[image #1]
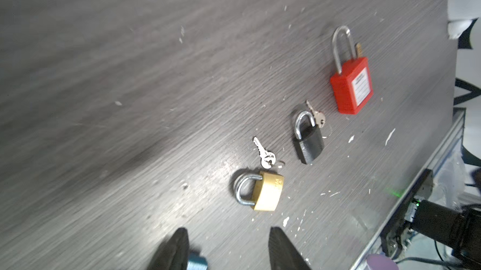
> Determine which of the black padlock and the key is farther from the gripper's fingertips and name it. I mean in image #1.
key
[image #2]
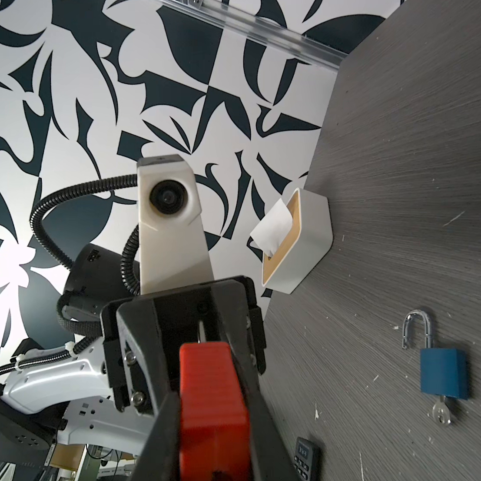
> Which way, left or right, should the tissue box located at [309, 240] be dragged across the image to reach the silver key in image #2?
right
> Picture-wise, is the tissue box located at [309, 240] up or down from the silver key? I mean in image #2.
up
